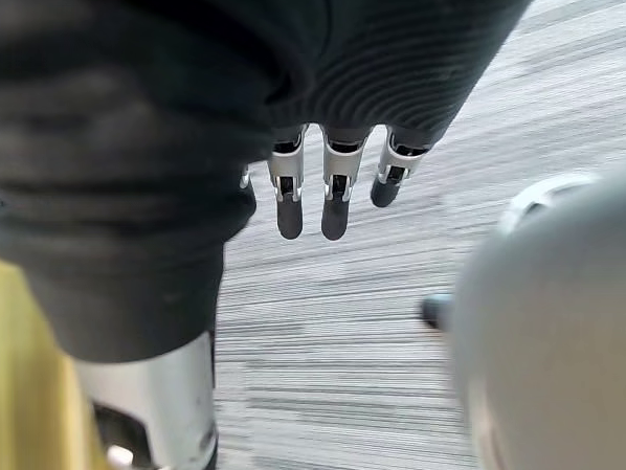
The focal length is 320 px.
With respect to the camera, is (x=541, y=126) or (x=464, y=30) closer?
(x=464, y=30)

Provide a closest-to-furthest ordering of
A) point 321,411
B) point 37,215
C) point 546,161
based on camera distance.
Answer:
1. point 37,215
2. point 546,161
3. point 321,411

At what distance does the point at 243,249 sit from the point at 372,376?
379 millimetres

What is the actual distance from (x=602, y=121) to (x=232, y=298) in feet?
2.363

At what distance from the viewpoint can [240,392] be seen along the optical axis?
684 millimetres

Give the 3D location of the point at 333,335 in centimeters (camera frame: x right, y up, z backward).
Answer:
(3.9, -19.3, -60.3)

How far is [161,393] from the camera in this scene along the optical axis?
0.193 feet

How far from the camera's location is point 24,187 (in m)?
0.042

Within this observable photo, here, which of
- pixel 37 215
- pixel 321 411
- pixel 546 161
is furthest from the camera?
pixel 321 411

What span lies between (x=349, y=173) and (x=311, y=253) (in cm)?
50.7

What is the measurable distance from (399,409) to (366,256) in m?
0.272

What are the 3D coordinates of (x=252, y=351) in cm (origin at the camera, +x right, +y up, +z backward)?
(-13.1, -25.3, -68.1)

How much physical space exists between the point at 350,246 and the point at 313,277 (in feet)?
0.325

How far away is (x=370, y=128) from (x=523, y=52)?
59.2 cm

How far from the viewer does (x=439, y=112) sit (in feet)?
0.247

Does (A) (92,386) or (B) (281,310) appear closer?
(A) (92,386)

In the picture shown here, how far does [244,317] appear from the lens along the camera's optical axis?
27.47 inches

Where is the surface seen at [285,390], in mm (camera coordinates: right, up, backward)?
(-57, -319, -637)

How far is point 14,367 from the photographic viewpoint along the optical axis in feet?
1.557

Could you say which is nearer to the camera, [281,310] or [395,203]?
[395,203]

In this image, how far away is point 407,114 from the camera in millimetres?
74

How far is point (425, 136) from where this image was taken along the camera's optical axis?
0.093m

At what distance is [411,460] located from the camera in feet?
1.697
